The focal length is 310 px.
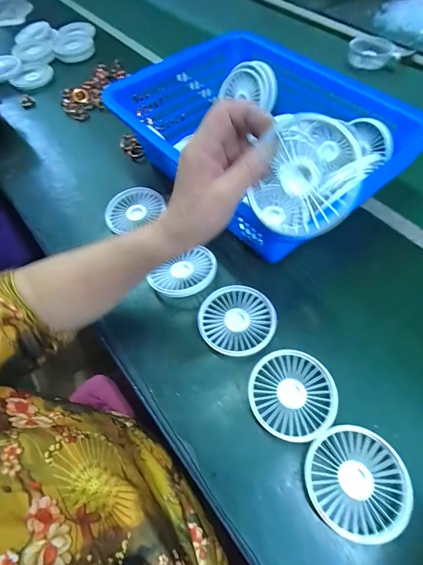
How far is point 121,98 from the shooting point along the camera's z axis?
458 mm

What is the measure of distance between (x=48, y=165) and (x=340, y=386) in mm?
586

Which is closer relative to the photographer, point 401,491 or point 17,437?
point 17,437

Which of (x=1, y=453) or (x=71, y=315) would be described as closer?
(x=1, y=453)

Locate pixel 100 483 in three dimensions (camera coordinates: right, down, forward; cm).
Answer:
(-8.4, 15.1, 23.1)

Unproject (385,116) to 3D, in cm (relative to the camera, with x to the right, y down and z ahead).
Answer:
(23.7, -22.5, 41.8)

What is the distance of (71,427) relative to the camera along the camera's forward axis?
0.808ft

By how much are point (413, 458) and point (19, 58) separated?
971 millimetres

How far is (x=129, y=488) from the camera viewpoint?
24.8cm

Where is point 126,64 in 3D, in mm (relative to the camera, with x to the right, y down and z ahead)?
(-204, -521, 737)

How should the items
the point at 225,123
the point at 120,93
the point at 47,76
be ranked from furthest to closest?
the point at 47,76 > the point at 120,93 > the point at 225,123

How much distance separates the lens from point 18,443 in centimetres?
20.4

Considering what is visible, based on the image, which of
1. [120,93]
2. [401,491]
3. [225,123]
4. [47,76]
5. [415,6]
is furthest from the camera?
[415,6]

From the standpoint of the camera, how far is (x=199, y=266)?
412 millimetres

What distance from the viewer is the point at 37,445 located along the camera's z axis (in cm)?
21.4

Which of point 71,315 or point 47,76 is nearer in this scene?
point 71,315

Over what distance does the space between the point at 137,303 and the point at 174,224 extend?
0.17m

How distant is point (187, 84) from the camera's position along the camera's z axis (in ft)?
1.76

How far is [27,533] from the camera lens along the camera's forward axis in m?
0.17

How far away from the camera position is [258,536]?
276mm

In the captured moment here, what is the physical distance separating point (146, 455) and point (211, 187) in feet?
0.93

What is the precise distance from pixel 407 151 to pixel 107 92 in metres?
0.40

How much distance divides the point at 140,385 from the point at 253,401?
0.419ft
